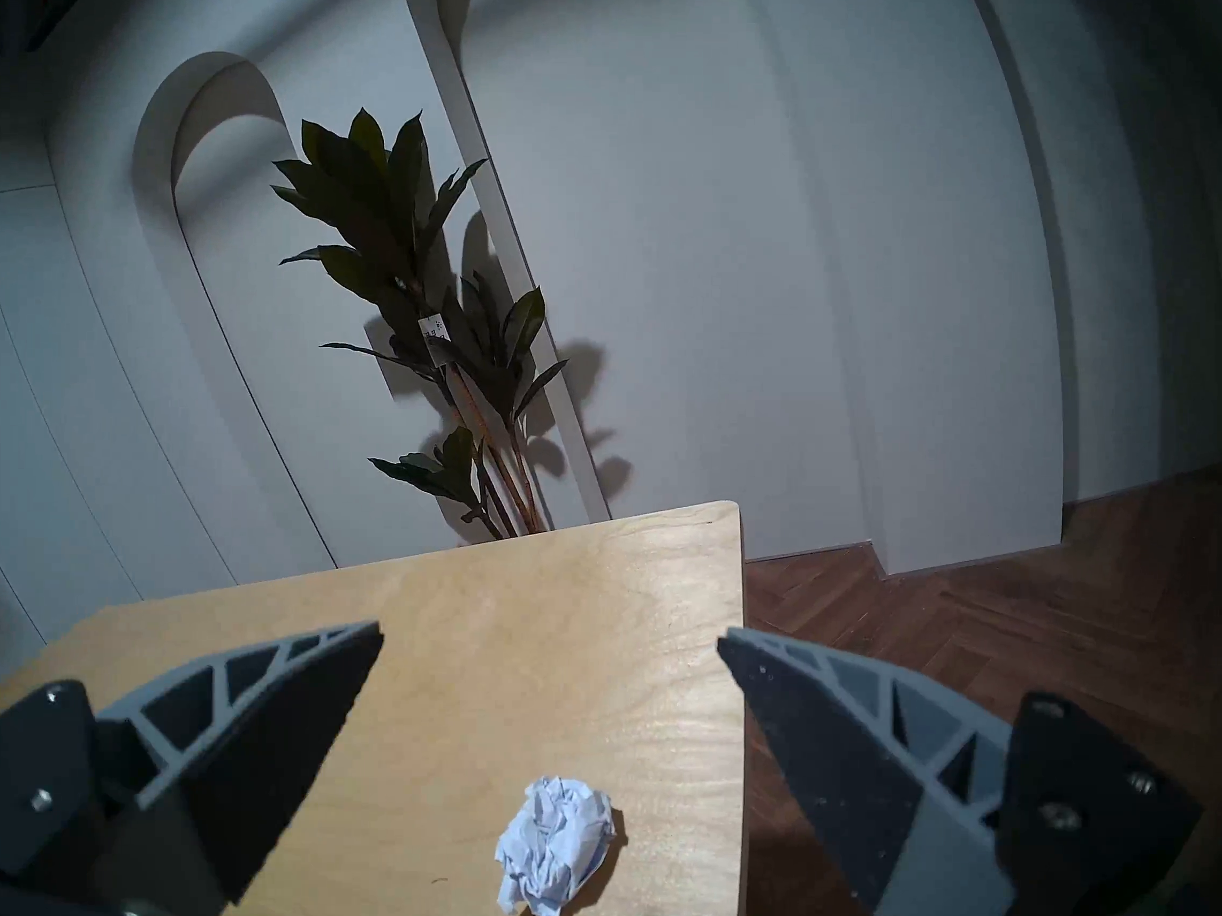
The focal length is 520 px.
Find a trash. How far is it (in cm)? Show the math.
Position in the image: (553, 856)
Edge pixels: (507, 826), (594, 874)
Apparent size = sqrt((594 - 507)**2 + (874 - 826)**2) = 99 px
True size ~ 3.7 cm
Depth = focal length * true size / apparent size = 520 * 3.7 / 99 = 19.4 cm
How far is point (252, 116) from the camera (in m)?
1.557
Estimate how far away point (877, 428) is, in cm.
123.7
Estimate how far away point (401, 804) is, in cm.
25.6
